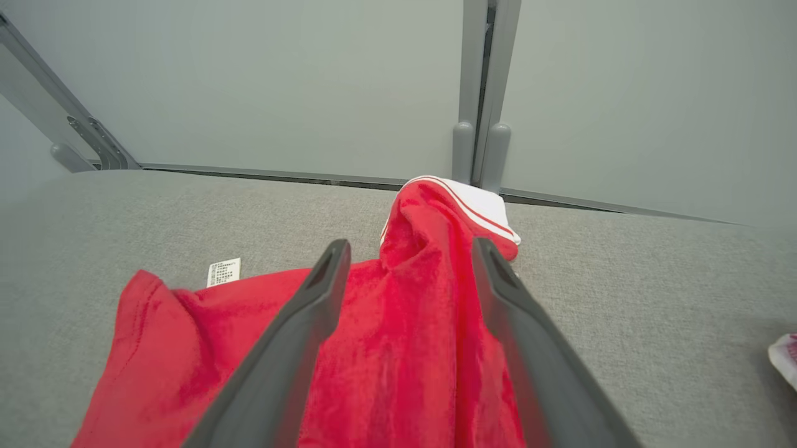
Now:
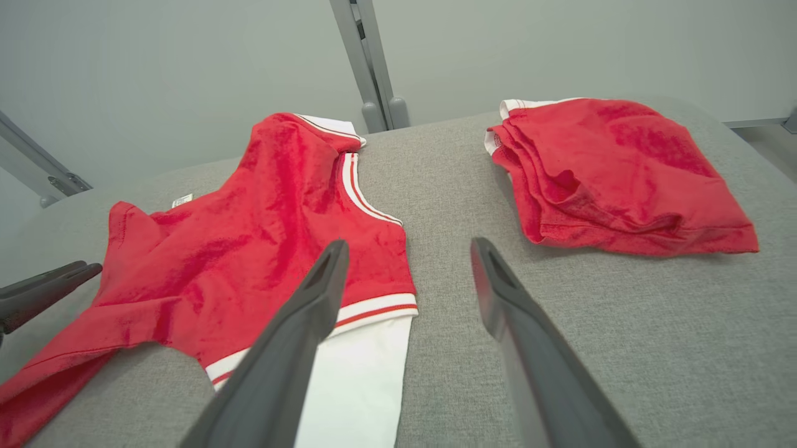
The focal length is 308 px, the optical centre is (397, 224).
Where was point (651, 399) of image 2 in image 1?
out of view
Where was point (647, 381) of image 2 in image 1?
out of view
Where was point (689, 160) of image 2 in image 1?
out of view
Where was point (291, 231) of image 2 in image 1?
out of view
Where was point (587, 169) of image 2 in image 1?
out of view
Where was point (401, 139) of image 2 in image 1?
[569, 249]
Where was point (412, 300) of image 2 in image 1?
out of view
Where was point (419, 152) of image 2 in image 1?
[616, 301]
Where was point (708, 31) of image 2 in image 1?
out of view
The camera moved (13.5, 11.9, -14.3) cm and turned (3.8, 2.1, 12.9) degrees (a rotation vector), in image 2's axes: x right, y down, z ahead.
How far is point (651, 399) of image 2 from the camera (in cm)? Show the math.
Same point in image 1: out of view, so can't triangulate
Depth by eye ≈ 17.1 cm
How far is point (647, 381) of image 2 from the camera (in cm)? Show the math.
Same point in image 1: out of view, so can't triangulate
Depth by eye ≈ 17.7 cm
